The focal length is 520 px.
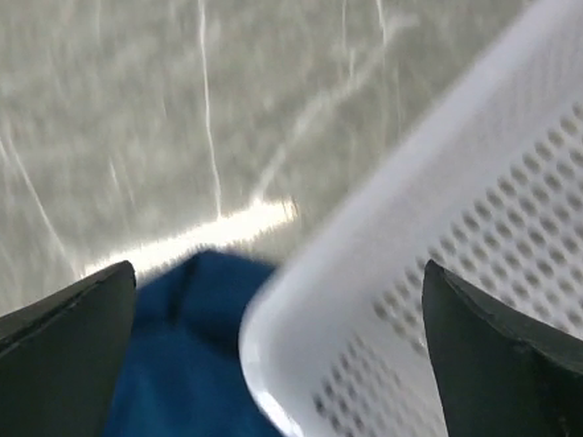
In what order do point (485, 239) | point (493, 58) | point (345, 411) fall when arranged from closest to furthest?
point (493, 58), point (485, 239), point (345, 411)

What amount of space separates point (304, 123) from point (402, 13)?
8.8 cm

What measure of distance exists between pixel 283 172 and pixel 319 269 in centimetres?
12.2

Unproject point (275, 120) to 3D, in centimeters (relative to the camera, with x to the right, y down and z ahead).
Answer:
(-1.0, -6.3, 33.4)

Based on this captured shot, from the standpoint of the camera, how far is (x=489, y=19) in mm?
301

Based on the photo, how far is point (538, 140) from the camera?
29.9 cm

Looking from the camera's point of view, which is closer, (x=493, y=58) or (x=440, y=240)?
(x=493, y=58)

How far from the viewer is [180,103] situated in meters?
0.35

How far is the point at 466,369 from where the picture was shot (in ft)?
0.36

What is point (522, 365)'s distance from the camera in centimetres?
8.3

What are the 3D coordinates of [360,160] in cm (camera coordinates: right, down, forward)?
(4.3, -3.6, 32.3)

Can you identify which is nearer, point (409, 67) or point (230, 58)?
point (409, 67)

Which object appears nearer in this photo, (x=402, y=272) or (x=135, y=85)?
(x=402, y=272)

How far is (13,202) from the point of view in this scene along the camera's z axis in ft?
1.25

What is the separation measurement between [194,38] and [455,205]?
7.84 inches

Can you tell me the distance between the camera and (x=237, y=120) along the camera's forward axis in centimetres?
33.9

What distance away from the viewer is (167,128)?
1.151 ft

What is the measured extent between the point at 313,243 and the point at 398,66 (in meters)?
0.15

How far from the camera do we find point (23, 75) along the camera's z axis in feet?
1.23

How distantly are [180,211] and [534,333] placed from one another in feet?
0.94

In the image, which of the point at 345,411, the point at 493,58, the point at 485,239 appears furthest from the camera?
the point at 345,411

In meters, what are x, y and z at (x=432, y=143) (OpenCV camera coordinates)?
(0.058, -0.031, 0.211)

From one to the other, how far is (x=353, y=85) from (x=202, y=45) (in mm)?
104
